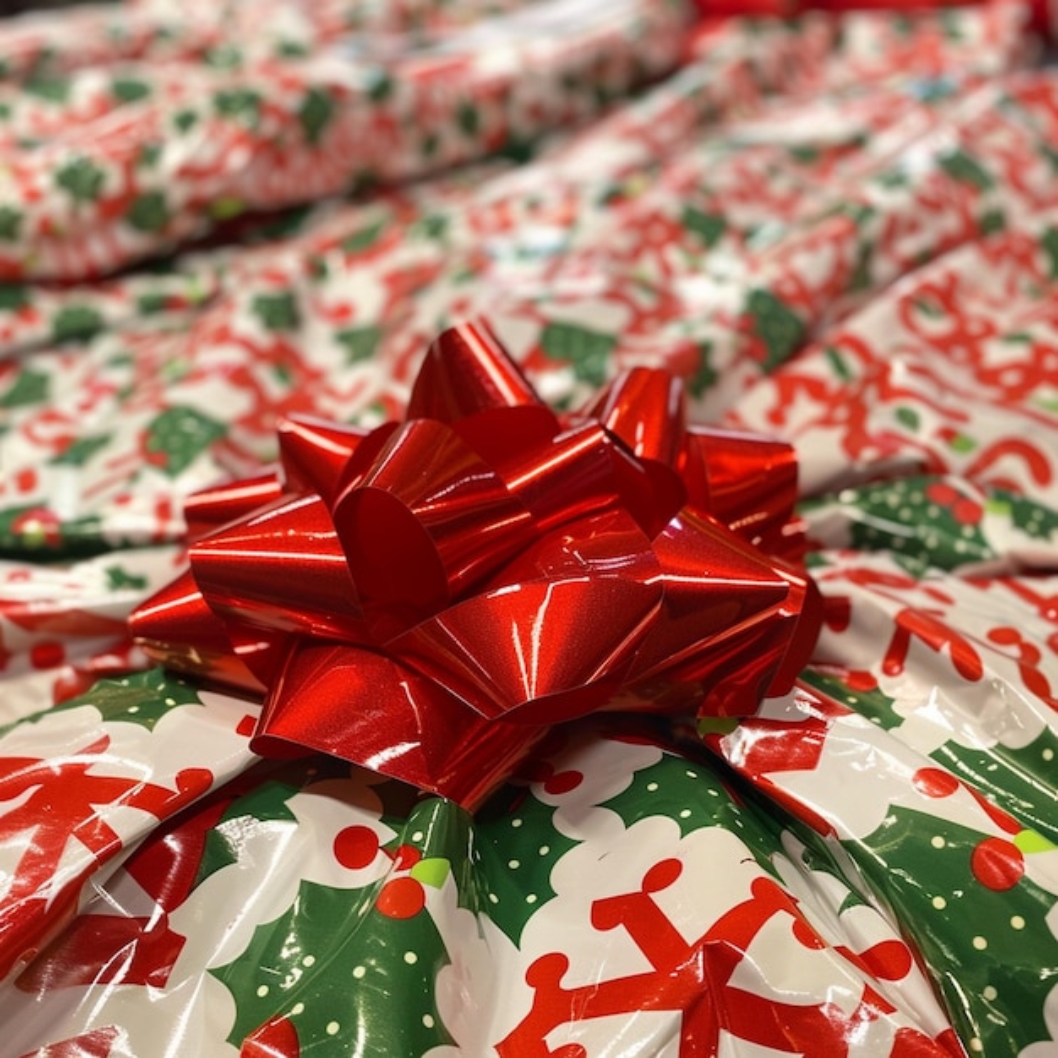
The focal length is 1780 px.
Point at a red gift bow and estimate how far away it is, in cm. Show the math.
Pixel: (492, 572)
Edge pixels: (132, 617), (796, 536)
Size in the image = √((796 − 132)² + (617 − 536)²) = 669 px
True size ≈ 10.5 cm
Depth = focal length × true size / size in the image = 1780 × 10.5 / 669 = 27.9 cm
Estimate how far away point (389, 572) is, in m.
0.279
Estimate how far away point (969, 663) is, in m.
0.292
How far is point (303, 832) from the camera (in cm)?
27.7
